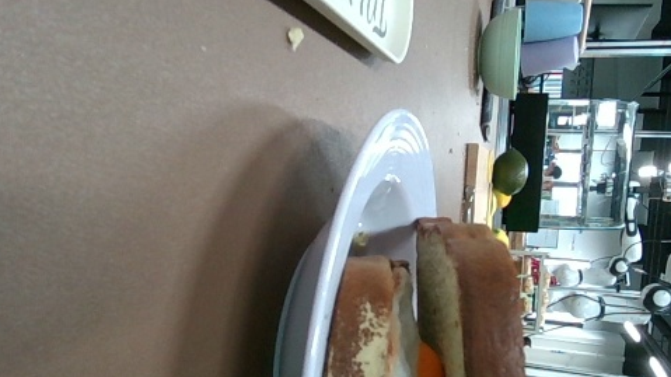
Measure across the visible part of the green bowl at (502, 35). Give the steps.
Physical span ≈ 11.8 cm
Edge pixels: (496, 95), (502, 12)
Apparent span = sqrt((502 - 496)^2 + (95 - 12)^2) = 83 px
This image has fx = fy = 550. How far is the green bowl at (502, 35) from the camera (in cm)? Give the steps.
Distance from the camera = focal length * physical span / apparent span = 550 * 11.8 / 83 = 78.2 cm
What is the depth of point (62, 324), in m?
0.11
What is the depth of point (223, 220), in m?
0.17
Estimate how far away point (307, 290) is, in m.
0.18
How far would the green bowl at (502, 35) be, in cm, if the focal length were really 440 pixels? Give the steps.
Distance from the camera = focal length * physical span / apparent span = 440 * 11.8 / 83 = 62.6 cm
